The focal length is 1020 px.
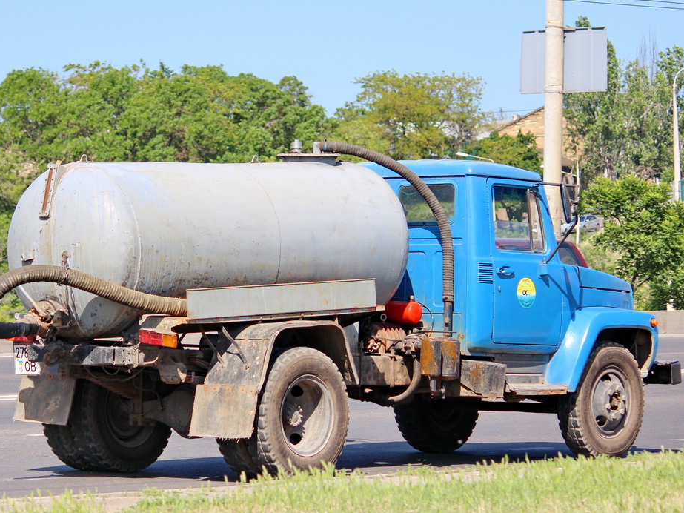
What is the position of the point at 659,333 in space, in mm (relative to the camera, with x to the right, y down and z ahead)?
(8657, 2089, 27920)

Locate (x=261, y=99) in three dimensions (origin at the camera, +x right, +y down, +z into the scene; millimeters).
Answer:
(-4686, -9092, 59313)

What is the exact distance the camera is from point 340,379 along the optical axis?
7684 millimetres

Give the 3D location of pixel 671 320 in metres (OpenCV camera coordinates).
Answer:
(9.05, 1.76, 28.20)

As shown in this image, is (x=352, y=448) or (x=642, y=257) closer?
(x=352, y=448)

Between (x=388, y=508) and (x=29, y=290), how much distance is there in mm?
3183

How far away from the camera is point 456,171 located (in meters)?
8.75

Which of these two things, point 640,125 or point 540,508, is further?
point 640,125

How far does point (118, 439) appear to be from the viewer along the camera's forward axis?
8.26m

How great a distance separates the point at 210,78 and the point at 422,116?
50.3 feet

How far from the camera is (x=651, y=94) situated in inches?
2989

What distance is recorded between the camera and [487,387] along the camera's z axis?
331 inches

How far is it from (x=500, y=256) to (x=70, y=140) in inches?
1485

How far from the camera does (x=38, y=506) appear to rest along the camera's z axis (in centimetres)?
582

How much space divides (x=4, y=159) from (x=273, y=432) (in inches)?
1332

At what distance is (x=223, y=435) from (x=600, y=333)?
414cm

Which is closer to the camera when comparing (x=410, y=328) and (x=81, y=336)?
(x=81, y=336)

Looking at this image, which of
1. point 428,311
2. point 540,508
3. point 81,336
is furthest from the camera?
point 428,311

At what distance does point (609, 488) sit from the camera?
645 cm

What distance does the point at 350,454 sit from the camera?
9704 millimetres

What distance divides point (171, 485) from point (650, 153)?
69.9 meters

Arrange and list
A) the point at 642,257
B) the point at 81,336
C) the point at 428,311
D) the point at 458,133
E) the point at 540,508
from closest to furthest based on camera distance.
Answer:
the point at 540,508 < the point at 81,336 < the point at 428,311 < the point at 642,257 < the point at 458,133

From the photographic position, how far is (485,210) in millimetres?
8727
